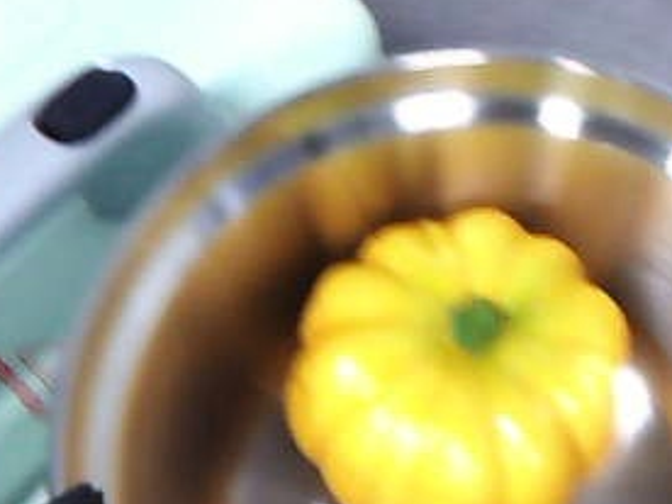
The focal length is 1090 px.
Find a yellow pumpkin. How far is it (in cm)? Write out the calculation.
Location: (463, 349)
Endpoints: (307, 302), (605, 451)
Apparent size = sqrt((605 - 307)**2 + (451 - 302)**2) = 333 px
Physical size ~ 7.5 cm
Distance from the camera = focal length * physical size / apparent size = 1090 * 7.5 / 333 = 24.5 cm
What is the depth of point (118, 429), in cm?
20.9
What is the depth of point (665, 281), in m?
0.246
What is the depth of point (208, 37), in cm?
29.6
